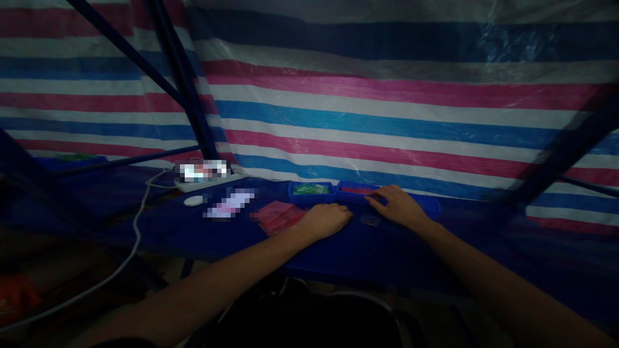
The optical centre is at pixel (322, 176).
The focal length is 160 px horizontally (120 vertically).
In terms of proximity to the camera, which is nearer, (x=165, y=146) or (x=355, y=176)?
(x=355, y=176)

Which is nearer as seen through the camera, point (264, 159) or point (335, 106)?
point (335, 106)

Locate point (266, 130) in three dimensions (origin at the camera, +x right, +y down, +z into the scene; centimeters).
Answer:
(-20.3, -22.1, 57.2)

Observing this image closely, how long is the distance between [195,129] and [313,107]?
0.448 metres

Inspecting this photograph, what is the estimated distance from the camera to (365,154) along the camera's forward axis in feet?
1.952

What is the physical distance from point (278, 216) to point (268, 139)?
0.387 meters

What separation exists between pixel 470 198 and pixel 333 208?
0.558m

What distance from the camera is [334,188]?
0.511 meters

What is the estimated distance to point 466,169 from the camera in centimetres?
56.5

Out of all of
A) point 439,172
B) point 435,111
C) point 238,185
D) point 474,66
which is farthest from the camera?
point 238,185

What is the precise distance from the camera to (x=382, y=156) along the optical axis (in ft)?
1.938

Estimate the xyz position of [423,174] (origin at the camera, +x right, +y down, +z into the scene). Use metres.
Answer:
(0.385, -0.008, 0.602)

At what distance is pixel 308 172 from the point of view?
2.091 ft

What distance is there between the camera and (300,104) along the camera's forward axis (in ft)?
1.727

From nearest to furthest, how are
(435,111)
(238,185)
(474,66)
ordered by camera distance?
(474,66)
(435,111)
(238,185)

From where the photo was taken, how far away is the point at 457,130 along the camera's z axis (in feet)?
1.706

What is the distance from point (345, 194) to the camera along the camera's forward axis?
496 mm

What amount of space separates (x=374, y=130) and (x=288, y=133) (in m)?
0.307

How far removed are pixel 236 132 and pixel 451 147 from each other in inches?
31.43

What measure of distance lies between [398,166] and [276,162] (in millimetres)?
485

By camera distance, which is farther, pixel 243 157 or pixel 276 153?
pixel 243 157

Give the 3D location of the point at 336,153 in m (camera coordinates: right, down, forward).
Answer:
(0.052, -0.116, 0.602)

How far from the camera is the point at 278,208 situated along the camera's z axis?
444 mm
